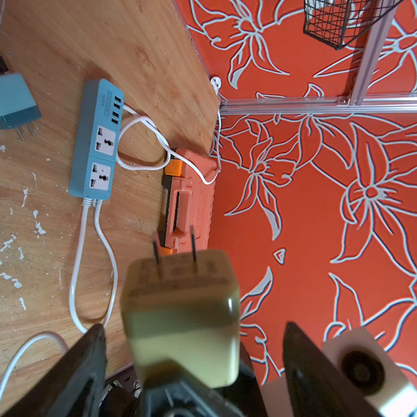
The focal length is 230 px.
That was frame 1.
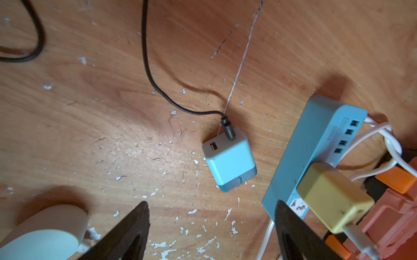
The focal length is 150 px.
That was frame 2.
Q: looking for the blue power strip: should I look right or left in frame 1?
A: left
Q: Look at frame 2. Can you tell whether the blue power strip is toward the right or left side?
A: right
